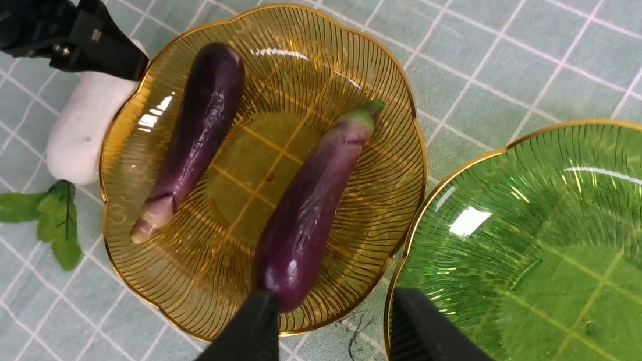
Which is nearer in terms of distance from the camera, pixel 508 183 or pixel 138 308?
pixel 508 183

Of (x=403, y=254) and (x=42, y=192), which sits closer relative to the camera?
(x=403, y=254)

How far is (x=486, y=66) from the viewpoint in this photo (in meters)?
0.393

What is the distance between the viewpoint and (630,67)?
368 millimetres

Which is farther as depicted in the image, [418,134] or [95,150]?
[95,150]

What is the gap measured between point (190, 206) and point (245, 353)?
1.142 feet

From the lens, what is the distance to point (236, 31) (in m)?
0.415

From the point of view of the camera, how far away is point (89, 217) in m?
0.445

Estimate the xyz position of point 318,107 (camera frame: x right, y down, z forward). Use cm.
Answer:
(-0.2, -5.7, 41.5)

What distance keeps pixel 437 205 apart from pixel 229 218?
16.5 cm

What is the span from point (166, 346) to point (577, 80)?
1.170ft

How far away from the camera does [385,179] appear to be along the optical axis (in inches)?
15.11

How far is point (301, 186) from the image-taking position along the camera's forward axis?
364 millimetres

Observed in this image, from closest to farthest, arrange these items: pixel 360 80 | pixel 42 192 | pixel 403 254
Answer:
pixel 403 254, pixel 360 80, pixel 42 192

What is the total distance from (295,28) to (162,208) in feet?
0.556

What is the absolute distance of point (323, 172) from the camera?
363mm

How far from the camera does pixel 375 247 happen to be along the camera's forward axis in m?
0.364

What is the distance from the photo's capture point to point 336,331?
371 millimetres

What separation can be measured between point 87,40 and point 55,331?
23.7 cm

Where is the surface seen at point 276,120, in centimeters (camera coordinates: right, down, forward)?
(-3.6, -4.8, 42.3)

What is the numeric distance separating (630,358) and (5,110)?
54.6 cm

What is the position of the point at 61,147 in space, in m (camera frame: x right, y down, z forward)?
(-0.207, -0.026, 0.422)

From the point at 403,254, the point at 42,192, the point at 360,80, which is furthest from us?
the point at 42,192
